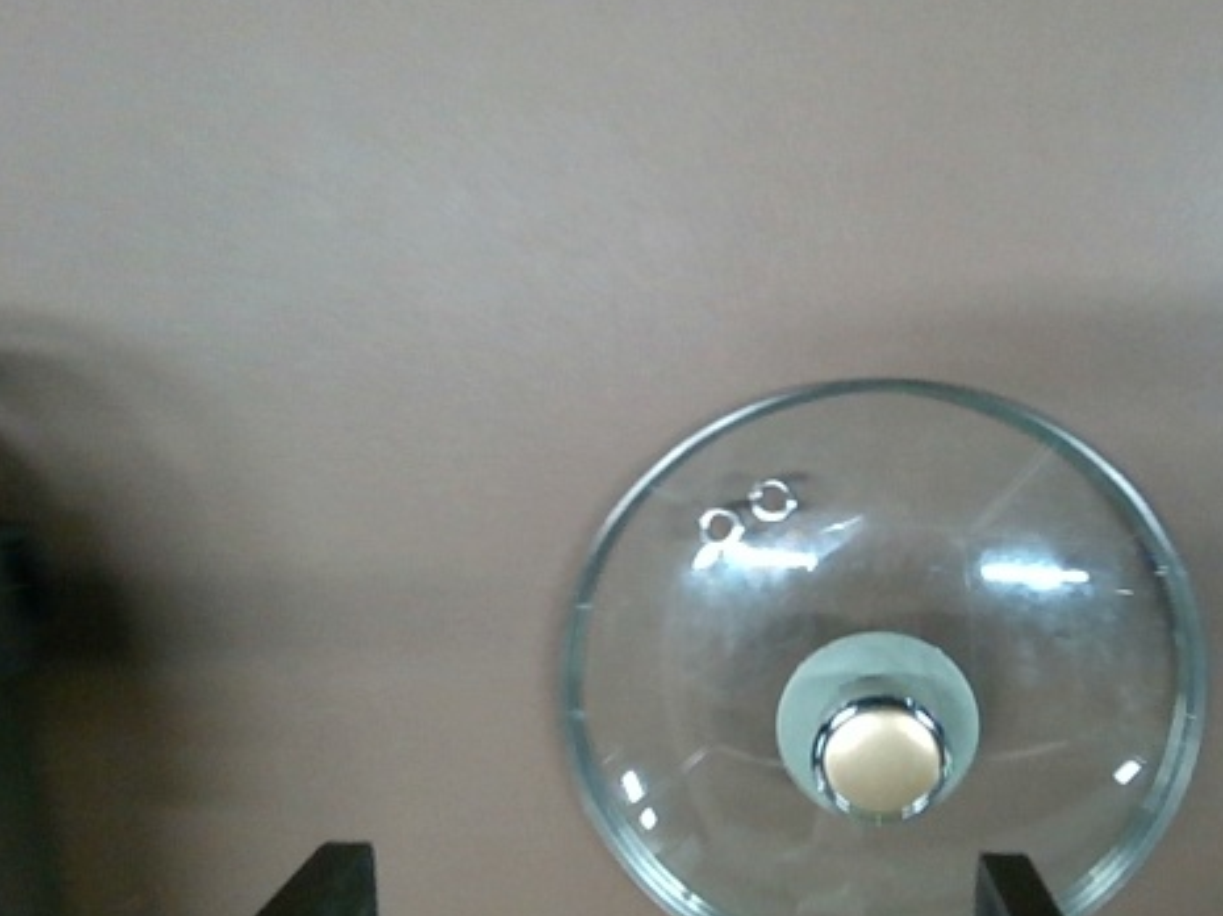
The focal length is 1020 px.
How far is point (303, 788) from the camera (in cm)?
41.4
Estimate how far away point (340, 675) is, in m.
0.402
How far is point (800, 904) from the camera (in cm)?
41.3
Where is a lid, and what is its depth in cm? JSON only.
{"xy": [682, 669], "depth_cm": 39.4}
